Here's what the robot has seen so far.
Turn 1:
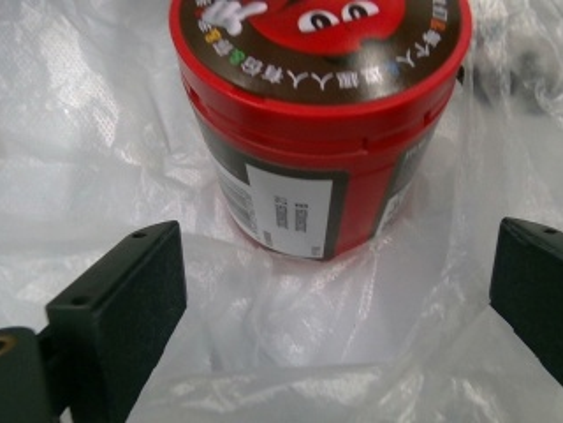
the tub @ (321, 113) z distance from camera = 3 in
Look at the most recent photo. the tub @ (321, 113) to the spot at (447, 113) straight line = 4 in
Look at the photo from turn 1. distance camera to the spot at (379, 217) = 4 in
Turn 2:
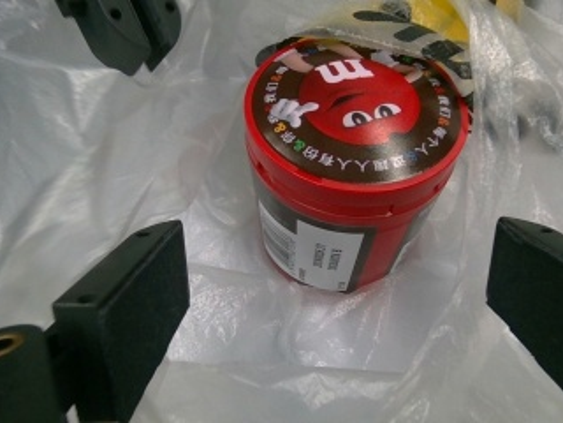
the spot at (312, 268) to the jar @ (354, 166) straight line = 2 in
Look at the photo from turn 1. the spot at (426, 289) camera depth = 5 in
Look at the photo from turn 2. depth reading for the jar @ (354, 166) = 4 in
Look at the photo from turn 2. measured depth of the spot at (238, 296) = 6 in
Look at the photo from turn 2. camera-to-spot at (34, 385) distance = 2 in
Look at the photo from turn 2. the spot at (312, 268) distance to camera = 5 in
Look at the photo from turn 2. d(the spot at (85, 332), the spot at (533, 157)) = 8 in
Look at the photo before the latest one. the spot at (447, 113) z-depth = 6 in
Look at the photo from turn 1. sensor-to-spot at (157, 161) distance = 6 in
